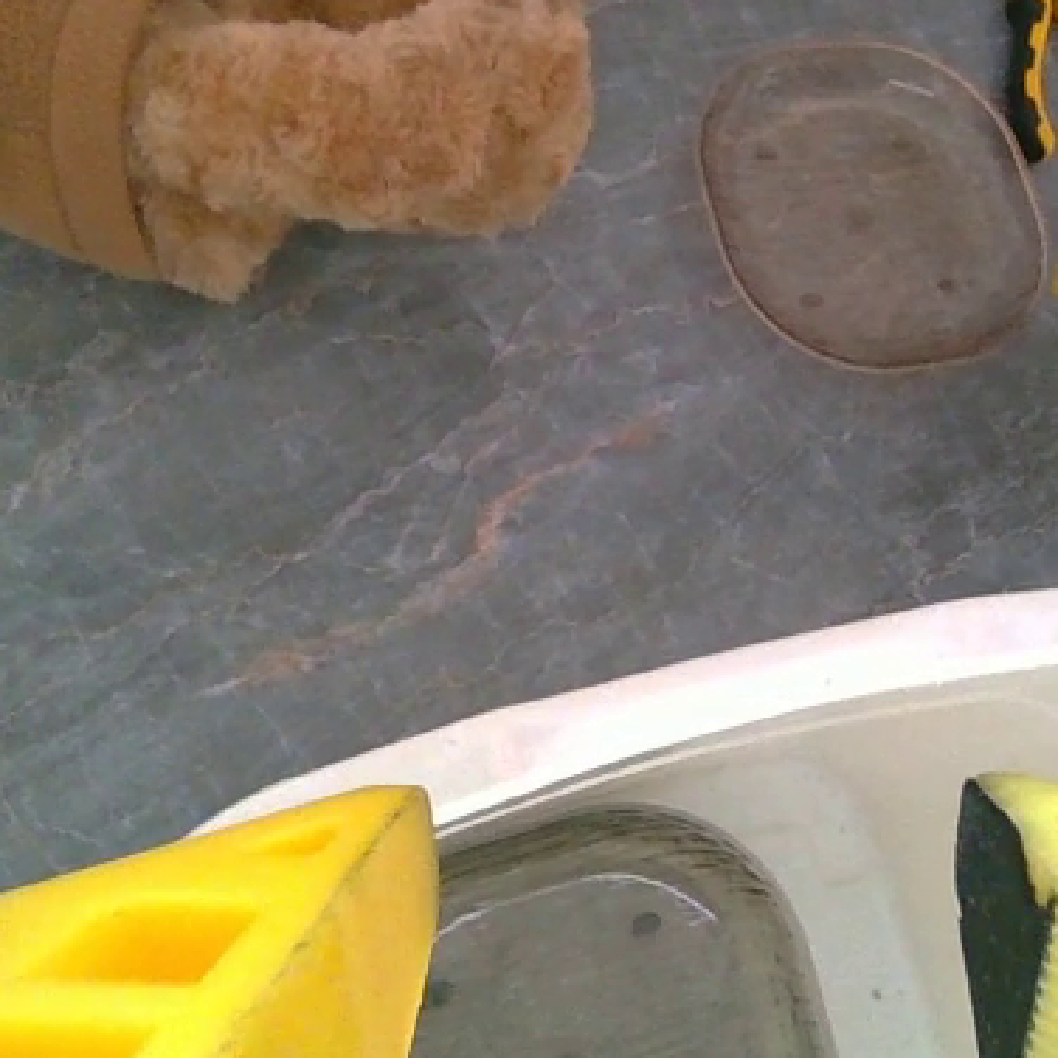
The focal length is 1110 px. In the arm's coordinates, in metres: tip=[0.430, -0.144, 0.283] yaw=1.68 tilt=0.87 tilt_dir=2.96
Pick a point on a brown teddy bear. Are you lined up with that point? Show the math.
Brown teddy bear: pixel (46, 37)
Spot straight below the gripper: (412, 851)
Gap right in the image ≈ -0.116 m
Gap up in the image ≈ 0.193 m
Image right, in the arm's axes = (cos(yaw), sin(yaw)) = (cos(1.68), sin(1.68)) = (-0.109, 0.994)
Image up, in the arm's axes = (-sin(yaw), cos(yaw)) = (-0.994, -0.109)
Move = gap right × image right + gap up × image up = -0.116 × (-0.109, 0.994) + 0.193 × (-0.994, -0.109) = (-0.179, -0.136) m
Target = tip + move = (0.430, -0.144) + (-0.179, -0.136) = (0.251, -0.280) m
Distance to move = √((-0.179)² + (-0.136)²) = 0.225 m
Lined up (within 0.02 m)? 0.225 ≥ 0.02, so no
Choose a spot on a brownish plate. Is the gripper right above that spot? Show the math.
Brownish plate: pixel (870, 198)
Spot straight below the gripper: (412, 851)
Gap right in the image ≈ 0.164 m
Gap up in the image ≈ 0.252 m
Image right, in the arm's axes = (cos(yaw), sin(yaw)) = (cos(1.68), sin(1.68)) = (-0.109, 0.994)
Image up, in the arm's axes = (-sin(yaw), cos(yaw)) = (-0.994, -0.109)
Move = gap right × image right + gap up × image up = 0.164 × (-0.109, 0.994) + 0.252 × (-0.994, -0.109) = (-0.268, 0.136) m
Target = tip + move = (0.430, -0.144) + (-0.268, 0.136) = (0.162, -0.008) m
Distance to move = √((-0.268)² + 0.136²) = 0.301 m
Lined up (within 0.02 m)? 0.301 ≥ 0.02, so no
